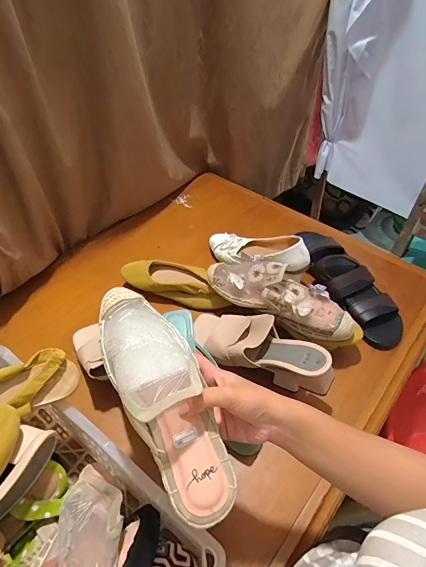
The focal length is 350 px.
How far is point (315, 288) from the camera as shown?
637 mm

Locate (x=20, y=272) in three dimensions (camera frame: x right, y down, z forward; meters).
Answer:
(-0.405, -0.022, 0.729)

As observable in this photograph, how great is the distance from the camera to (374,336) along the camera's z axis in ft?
2.268

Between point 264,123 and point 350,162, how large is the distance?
0.347 metres

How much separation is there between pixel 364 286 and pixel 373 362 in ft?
0.554

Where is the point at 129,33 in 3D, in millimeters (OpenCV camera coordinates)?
(-162, -484, 670)

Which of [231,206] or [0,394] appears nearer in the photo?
[0,394]

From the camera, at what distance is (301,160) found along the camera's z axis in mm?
1228

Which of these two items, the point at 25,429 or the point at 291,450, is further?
the point at 25,429

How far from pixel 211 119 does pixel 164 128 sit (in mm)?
139

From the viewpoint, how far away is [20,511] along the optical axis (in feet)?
1.393

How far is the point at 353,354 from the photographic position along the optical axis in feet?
2.247

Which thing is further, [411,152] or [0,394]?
[411,152]

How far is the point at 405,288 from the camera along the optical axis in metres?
0.832

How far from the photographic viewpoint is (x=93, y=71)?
657mm

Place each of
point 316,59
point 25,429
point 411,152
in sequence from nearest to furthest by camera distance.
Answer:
point 25,429 < point 316,59 < point 411,152

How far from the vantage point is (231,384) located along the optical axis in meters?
0.348

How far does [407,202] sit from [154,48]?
918 mm

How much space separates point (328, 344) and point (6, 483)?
52.3 cm

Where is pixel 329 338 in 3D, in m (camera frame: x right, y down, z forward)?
(0.210, 0.099, 0.628)

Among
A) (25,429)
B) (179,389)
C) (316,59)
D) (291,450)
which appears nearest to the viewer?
(179,389)

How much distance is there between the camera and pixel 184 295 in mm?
745

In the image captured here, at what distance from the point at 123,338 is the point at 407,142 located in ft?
3.799
